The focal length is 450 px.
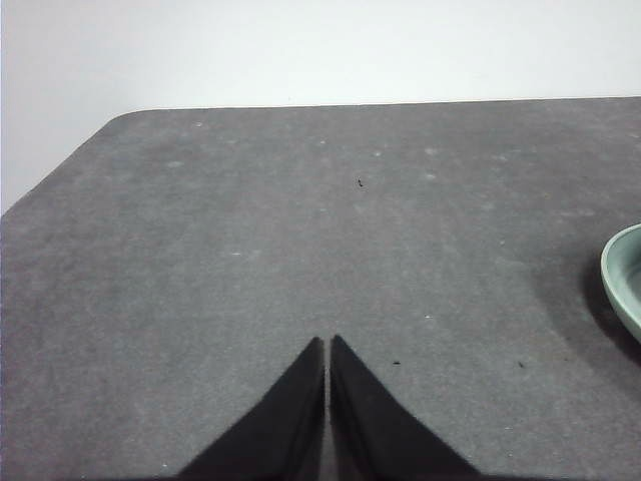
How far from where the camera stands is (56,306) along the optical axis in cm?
31.7

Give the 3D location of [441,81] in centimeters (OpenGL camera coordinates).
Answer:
(16.9, 23.8, -68.1)

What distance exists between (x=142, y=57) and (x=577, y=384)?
65.5 cm

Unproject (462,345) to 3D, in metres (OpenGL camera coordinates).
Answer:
(0.083, -0.064, -0.282)

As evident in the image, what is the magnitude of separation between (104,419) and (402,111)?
1.832ft

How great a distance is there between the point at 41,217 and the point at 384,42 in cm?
48.8

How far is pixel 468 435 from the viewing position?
23.1 cm

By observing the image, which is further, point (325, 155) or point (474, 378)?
point (325, 155)

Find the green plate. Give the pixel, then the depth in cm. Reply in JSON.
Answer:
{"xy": [622, 277], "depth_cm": 32.2}

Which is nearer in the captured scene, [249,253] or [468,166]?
[249,253]

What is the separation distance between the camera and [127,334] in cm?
29.4

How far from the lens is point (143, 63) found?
2.134 ft

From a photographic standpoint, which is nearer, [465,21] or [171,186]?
[171,186]

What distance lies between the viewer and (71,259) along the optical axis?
0.364m

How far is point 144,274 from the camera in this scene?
346 mm

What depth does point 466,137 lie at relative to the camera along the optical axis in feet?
1.891

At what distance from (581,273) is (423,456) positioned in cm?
32.2

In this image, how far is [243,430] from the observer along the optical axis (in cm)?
7.8
